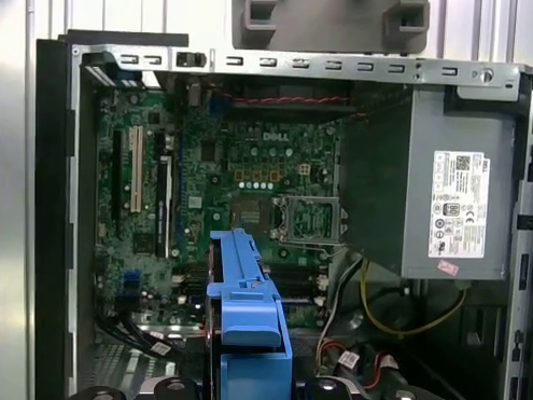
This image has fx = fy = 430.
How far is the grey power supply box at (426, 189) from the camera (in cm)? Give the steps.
True span ≈ 13.7 cm
Edges: (425, 279), (428, 89)
Span in pixels = √((428 - 425)² + (279 - 89)²) = 190 px
Depth = focal length × true span / span in pixels = 430 × 13.7 / 190 = 31.0 cm
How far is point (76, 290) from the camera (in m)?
0.291
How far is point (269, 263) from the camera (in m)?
0.450
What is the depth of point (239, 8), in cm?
44.2
